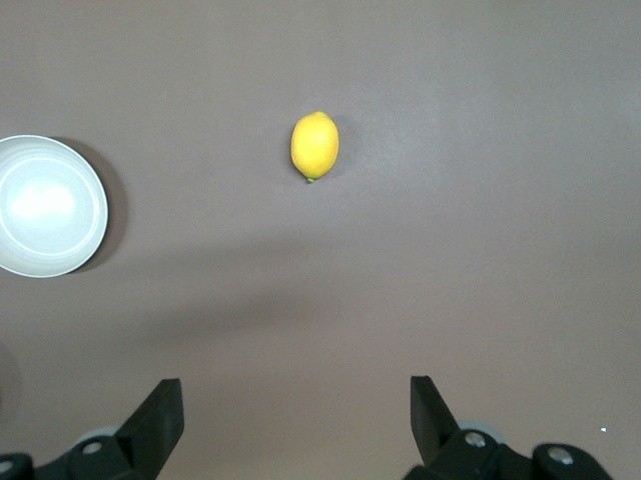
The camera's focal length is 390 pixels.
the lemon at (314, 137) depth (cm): 49.7
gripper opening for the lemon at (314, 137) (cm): 6.1
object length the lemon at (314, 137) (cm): 8.7
